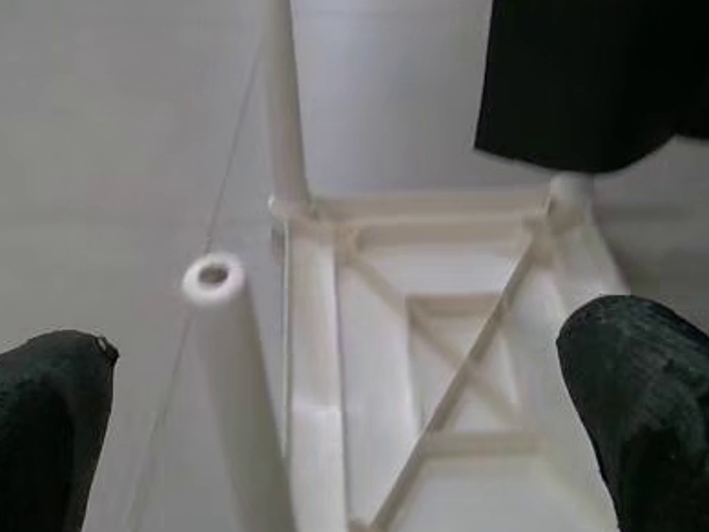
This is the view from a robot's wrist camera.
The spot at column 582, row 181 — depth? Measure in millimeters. Around 864 mm.
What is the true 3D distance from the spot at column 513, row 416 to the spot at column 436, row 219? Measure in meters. Estimated: 0.287 m.
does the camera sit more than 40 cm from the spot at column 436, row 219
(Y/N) Y
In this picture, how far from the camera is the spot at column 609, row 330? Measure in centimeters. Estimated at 9.4 cm.
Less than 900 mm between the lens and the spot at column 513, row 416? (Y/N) Y
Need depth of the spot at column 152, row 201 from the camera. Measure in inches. The spot at column 152, row 201 sits about 37.2 in away.
